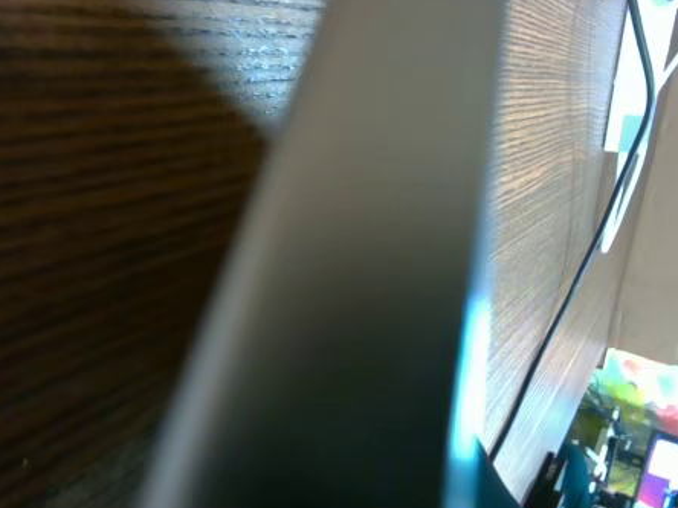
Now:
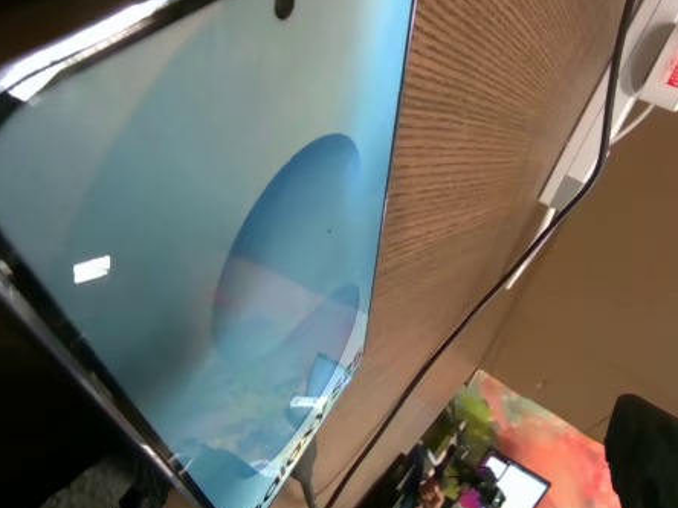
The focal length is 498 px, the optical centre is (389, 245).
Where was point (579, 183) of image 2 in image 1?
[638, 121]
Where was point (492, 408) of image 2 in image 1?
[642, 388]
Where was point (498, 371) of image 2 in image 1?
[631, 344]
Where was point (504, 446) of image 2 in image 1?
[670, 426]
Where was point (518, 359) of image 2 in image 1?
[649, 326]
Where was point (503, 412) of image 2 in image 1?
[656, 390]
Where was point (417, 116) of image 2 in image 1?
hidden
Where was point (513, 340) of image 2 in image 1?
[638, 308]
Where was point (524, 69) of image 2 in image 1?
[524, 12]
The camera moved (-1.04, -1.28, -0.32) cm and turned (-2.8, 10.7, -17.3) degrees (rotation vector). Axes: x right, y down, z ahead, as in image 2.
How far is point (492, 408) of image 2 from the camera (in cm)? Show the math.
Same point in image 1: (642, 388)
Lens distortion: small
Corrected for the turn = (642, 388) rotated by (2.8, -10.7, 17.3) degrees = (488, 404)
Shift in x = 488 - 492 = -4 px, too small to triangulate
Depth by eye ~ 251.1 cm
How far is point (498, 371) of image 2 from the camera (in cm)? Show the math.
Same point in image 1: (631, 344)
Lens distortion: small
Corrected for the turn = (631, 344) rotated by (2.8, -10.7, 17.3) degrees = (491, 363)
Shift in y = 363 - 371 = -8 px, too small to triangulate
Depth by eye ~ 93.6 cm
